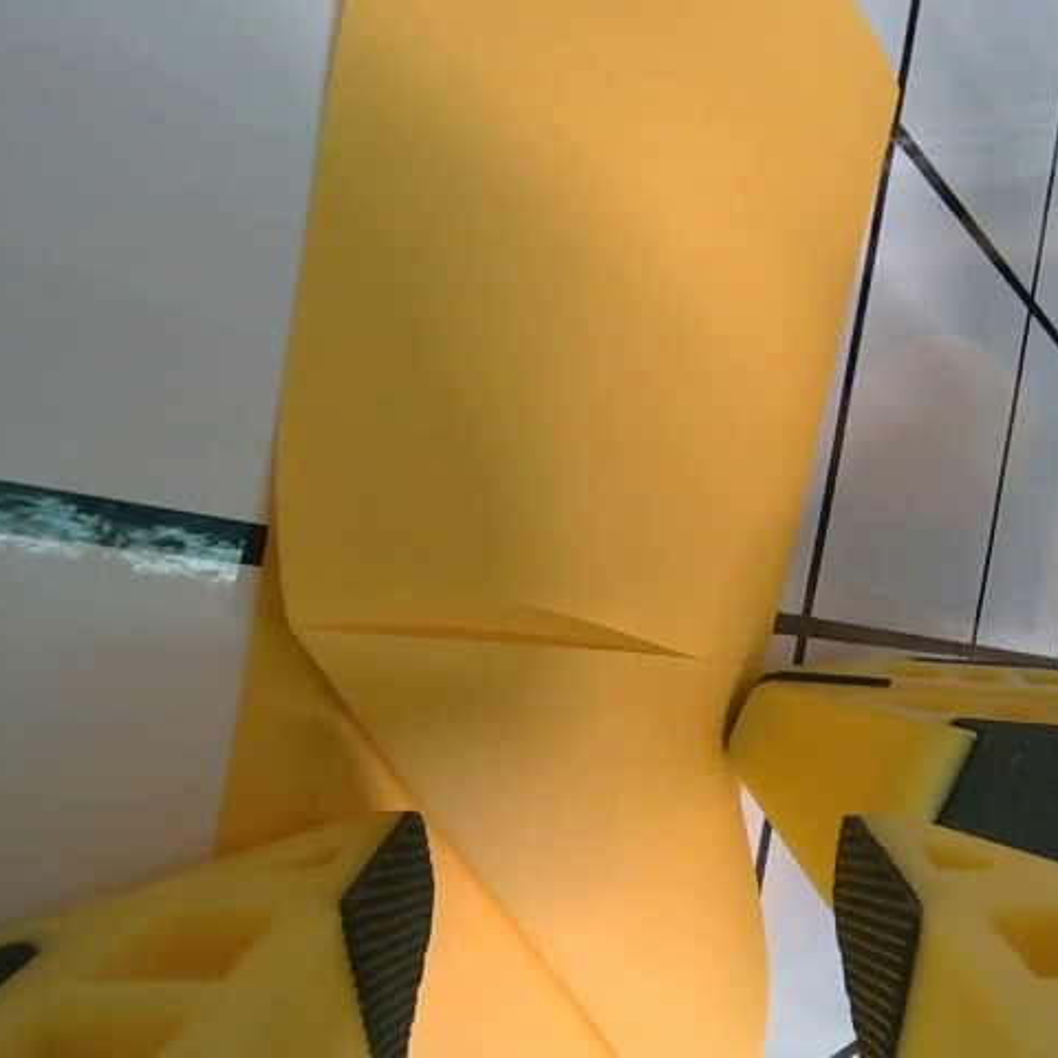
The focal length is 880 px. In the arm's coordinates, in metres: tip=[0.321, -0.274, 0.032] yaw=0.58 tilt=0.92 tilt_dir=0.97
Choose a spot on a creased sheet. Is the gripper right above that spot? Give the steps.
Creased sheet: at (583, 397)
Where the gripper would land: (482, 788)
Offset right in the picture ≈ 0.018 m
Offset up in the picture ≈ 0.048 m
Picture right, in the arm's axes = (cos(yaw), sin(yaw)) = (cos(0.58), sin(0.58)) = (0.836, 0.548)
Picture up, in the arm's axes = (-sin(yaw), cos(yaw)) = (-0.548, 0.836)
Move = offset right × picture right + offset up × picture up = 0.018 × (0.836, 0.548) + 0.048 × (-0.548, 0.836) = (-0.011, 0.050) m
Target = tip + move = (0.321, -0.274) + (-0.011, 0.050) = (0.310, -0.224) m
Distance to move = √((-0.011)² + 0.050²) = 0.051 m
Lined up (within 0.02 m)? 0.051 ≥ 0.02, so no
